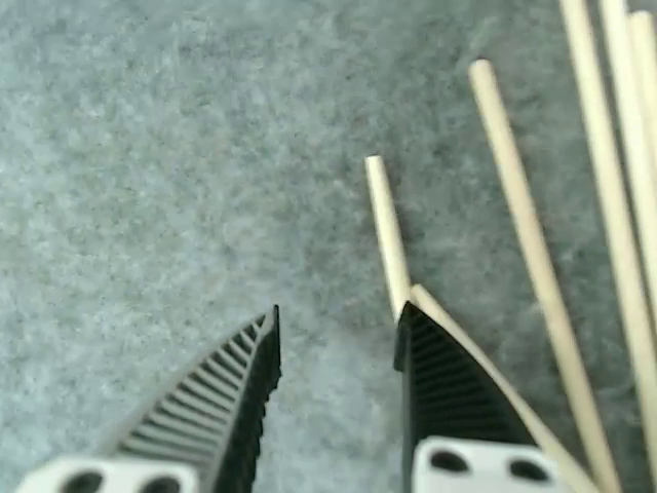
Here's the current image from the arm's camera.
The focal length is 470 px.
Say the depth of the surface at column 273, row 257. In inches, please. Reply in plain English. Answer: It's 6.1 inches away.
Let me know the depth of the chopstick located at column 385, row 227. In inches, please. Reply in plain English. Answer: I'd estimate 5.7 inches.
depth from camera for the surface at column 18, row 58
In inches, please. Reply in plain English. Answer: Its depth is about 6.4 inches.
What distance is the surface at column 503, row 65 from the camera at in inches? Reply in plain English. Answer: The surface at column 503, row 65 sits about 5.6 inches away.
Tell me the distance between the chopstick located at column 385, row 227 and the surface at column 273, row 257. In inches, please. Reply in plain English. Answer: approx 1.5 inches
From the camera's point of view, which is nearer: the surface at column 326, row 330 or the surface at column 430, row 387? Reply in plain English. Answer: The surface at column 430, row 387 is closest.
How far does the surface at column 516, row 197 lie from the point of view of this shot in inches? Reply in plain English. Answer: It's 5.5 inches away.
